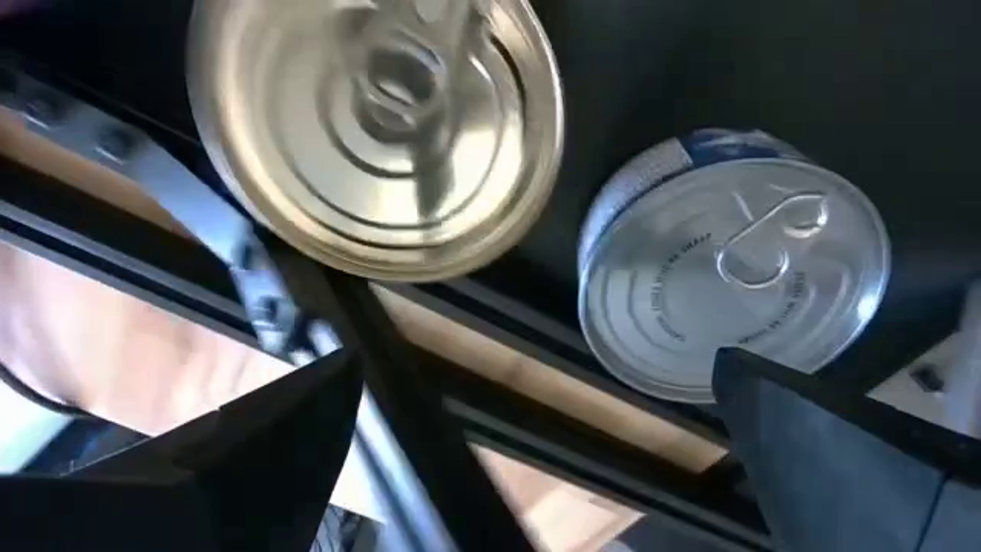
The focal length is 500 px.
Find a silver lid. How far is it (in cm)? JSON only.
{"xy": [379, 115], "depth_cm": 11.5}
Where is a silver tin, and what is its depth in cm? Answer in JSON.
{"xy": [733, 243], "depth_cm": 14.1}
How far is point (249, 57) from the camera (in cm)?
10.6
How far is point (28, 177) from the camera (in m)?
0.161
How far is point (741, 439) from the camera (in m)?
0.096
